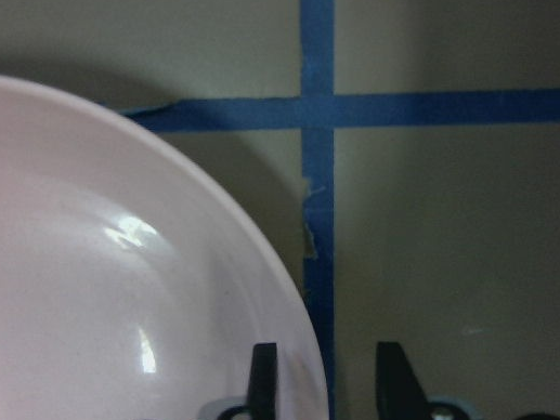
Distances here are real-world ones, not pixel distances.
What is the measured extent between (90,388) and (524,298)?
0.155 metres

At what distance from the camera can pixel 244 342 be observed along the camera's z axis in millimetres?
170

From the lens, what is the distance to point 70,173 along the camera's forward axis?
0.156 m

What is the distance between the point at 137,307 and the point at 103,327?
14mm

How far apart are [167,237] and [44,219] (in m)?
0.040

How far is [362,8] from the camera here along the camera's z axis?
0.491ft

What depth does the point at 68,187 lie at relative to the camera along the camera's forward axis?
15.9 centimetres

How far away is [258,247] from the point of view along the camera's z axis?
14.9 centimetres

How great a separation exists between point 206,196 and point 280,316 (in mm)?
44

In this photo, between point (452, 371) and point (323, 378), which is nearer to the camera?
point (323, 378)

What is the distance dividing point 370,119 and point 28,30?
110mm

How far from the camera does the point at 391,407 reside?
0.417 feet

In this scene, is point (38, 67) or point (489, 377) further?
point (489, 377)

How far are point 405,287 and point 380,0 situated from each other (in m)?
0.094

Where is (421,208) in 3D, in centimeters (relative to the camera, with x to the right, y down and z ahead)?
(4.7, -0.1, 16.5)

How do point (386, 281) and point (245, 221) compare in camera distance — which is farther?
point (386, 281)

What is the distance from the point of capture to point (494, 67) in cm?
15.3

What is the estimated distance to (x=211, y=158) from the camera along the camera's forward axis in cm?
16.3

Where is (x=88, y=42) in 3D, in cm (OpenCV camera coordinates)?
(-6.0, -5.2, 15.5)

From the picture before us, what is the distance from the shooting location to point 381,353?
15.1cm

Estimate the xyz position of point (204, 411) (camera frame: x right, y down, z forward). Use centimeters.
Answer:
(-2.6, 6.9, 17.5)
